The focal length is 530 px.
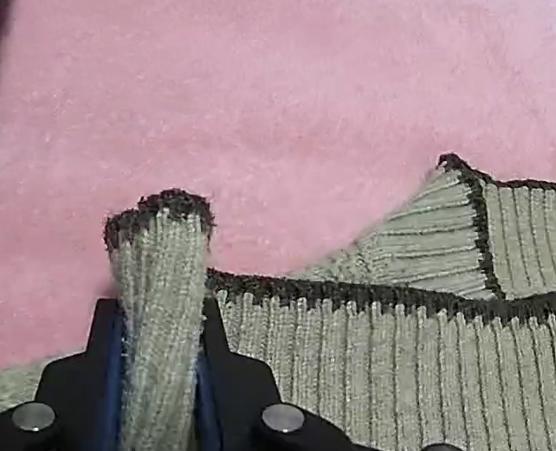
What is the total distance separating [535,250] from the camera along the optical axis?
173mm

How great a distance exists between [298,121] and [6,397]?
12.5cm

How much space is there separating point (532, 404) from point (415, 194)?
0.259ft

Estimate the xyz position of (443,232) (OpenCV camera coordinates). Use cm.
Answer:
(5.5, 0.3, 16.9)

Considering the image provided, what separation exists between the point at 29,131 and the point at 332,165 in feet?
0.33

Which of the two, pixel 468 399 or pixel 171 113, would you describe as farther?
pixel 171 113

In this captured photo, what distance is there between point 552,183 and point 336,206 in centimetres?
9.5

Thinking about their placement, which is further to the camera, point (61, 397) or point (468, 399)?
point (468, 399)

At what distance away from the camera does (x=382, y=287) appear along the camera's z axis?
155 mm

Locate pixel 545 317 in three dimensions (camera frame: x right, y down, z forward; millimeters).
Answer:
(90, 31, 160)

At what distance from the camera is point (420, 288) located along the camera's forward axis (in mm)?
158

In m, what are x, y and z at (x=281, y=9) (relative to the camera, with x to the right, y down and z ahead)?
(0.004, -0.088, 0.207)

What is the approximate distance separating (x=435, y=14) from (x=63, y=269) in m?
0.20

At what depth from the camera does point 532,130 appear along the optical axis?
8.04 inches

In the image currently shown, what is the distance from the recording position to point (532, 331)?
0.16 metres

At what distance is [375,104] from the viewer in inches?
7.52

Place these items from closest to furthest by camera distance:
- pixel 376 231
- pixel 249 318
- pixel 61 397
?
pixel 61 397
pixel 249 318
pixel 376 231

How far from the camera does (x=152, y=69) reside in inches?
6.99

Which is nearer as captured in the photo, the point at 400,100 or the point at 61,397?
the point at 61,397

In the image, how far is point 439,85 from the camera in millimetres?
204

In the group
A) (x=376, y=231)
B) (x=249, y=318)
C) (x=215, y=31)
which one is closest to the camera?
(x=249, y=318)

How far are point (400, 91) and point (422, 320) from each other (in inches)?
3.53

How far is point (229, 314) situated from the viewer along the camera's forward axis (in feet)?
0.46
